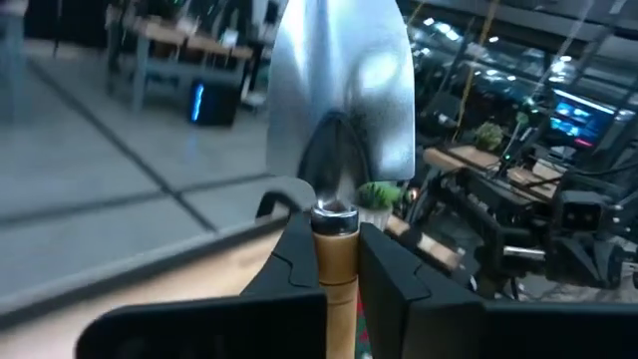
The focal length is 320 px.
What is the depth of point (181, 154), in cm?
271.5
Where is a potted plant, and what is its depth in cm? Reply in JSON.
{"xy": [488, 134], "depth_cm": 274.9}
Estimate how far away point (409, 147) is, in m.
0.101
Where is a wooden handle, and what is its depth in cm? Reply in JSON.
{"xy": [335, 247], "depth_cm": 9.5}
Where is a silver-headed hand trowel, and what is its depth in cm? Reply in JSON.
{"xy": [342, 73], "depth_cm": 9.4}
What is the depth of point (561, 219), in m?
0.431
